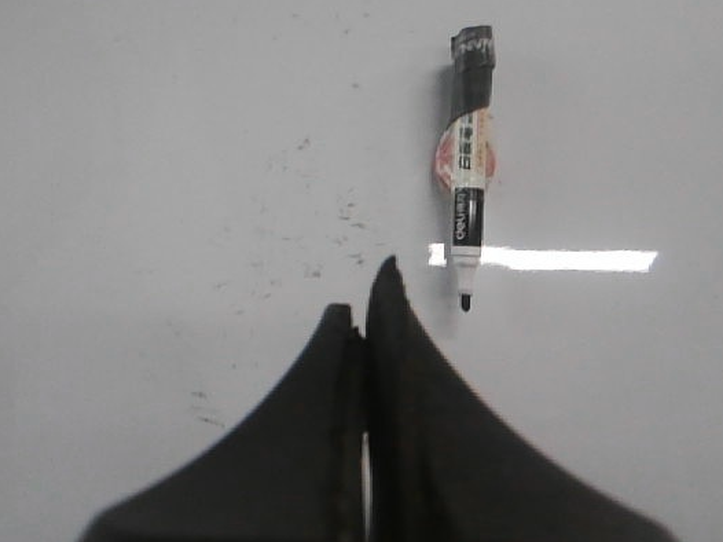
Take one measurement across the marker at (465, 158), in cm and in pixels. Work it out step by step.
Actual span ≈ 13.4 cm
Endpoints: (465, 29), (465, 310)
Span in pixels = 310 - 29 = 281 px
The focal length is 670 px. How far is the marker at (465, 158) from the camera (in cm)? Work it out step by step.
Depth = focal length · actual span / span in pixels = 670 · 13.4 / 281 = 32.0 cm
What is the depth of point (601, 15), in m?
0.353
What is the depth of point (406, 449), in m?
0.078
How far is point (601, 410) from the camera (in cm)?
32.7
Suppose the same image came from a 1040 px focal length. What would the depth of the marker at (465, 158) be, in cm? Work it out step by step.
Depth = focal length · actual span / span in pixels = 1040 · 13.4 / 281 = 49.6 cm
